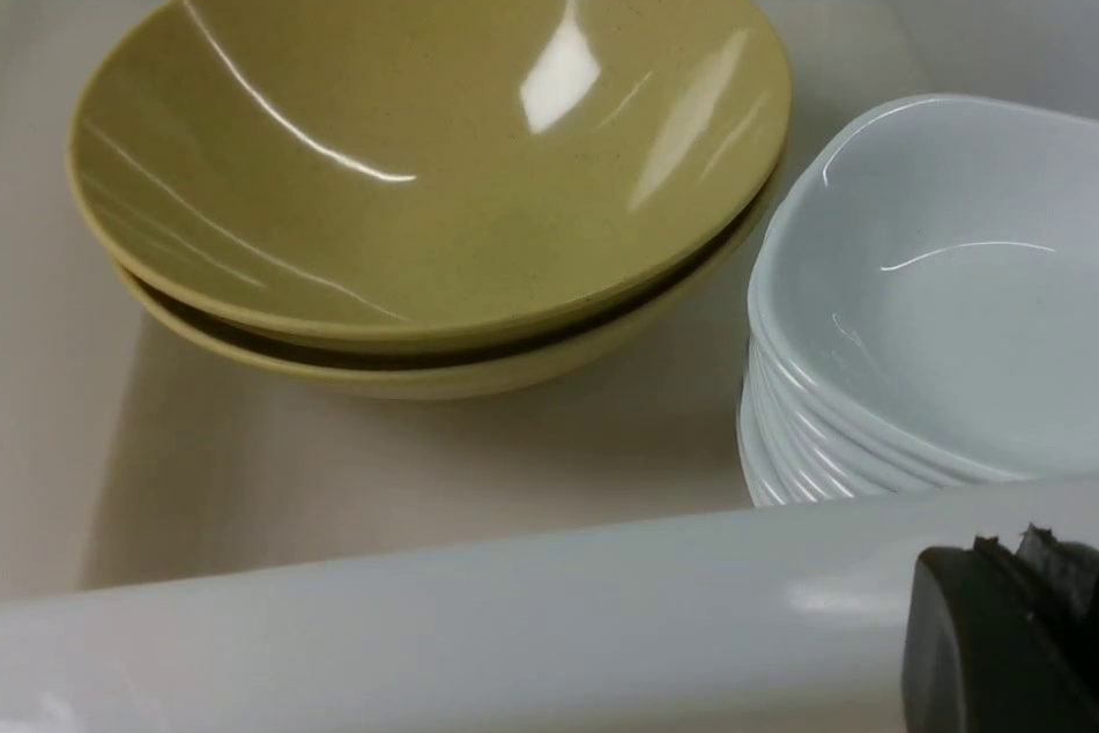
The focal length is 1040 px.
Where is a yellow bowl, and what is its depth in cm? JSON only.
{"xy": [430, 130], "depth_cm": 41.7}
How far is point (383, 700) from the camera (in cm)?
15.1
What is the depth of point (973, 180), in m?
0.288
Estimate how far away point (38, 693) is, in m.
0.155
